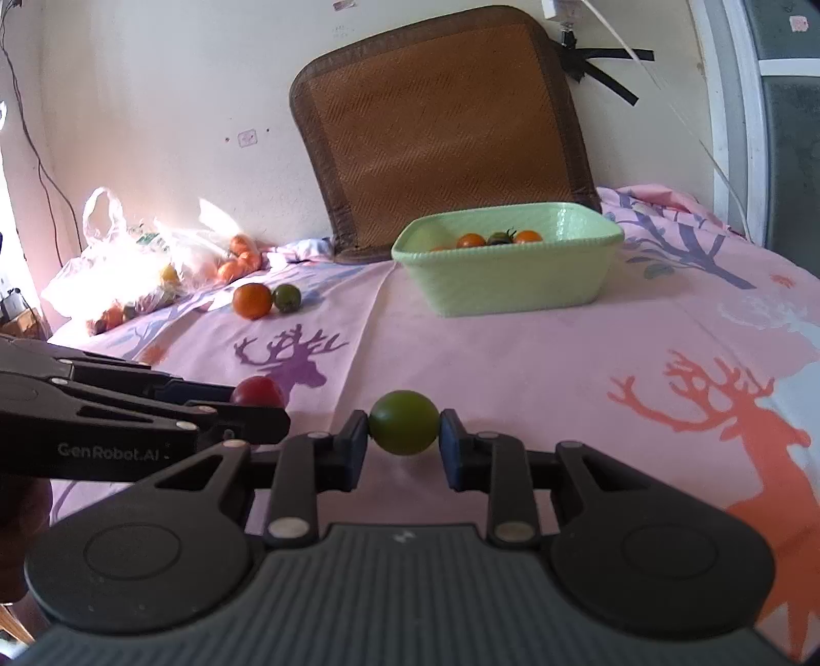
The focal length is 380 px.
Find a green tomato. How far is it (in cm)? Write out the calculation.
Position in the image: (403, 419)
Edges: (403, 390), (403, 455)
Size in pixels = 455 − 390 = 65 px
Real size ≈ 2.4 cm
Depth = focal length × real size / size in pixels = 380 × 2.4 / 65 = 14.0 cm
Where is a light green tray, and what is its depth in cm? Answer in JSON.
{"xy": [562, 271], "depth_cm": 23.8}
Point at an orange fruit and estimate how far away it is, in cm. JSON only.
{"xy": [251, 299], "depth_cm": 33.9}
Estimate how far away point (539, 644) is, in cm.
3.2
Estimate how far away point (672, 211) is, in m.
0.432
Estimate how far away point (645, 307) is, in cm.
23.4
